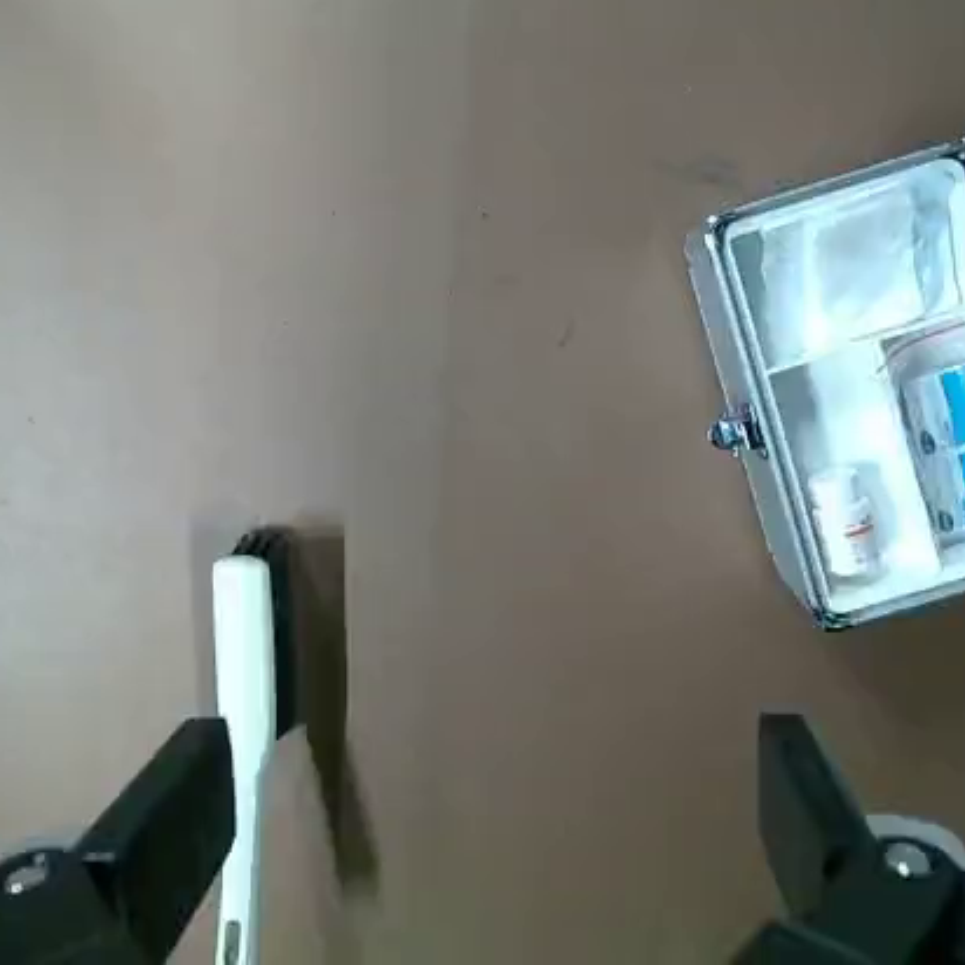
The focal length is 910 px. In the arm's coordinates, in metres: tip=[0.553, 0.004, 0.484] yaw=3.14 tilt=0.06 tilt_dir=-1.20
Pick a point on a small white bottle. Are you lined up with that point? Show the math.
Small white bottle: at (839, 502)
Spot straight below the gripper: (558, 441)
Gap right in the picture ≈ 0.163 m
Gap up in the picture ≈ -0.026 m
Picture right, in the arm's axes = (cos(yaw), sin(yaw)) = (cos(3.14), sin(3.14)) = (-1.000, 0.002)
Picture up, in the arm's axes = (-sin(yaw), cos(yaw)) = (-0.002, -1.000)
Move = gap right × picture right + gap up × picture up = 0.163 × (-1.000, 0.002) + (-0.026) × (-0.002, -1.000) = (-0.163, 0.026) m
Target = tip + move = (0.553, 0.004) + (-0.163, 0.026) = (0.390, 0.030) m
Distance to move = √((-0.163)² + 0.026²) = 0.165 m
Lined up (within 0.02 m)? 0.165 ≥ 0.02, so no
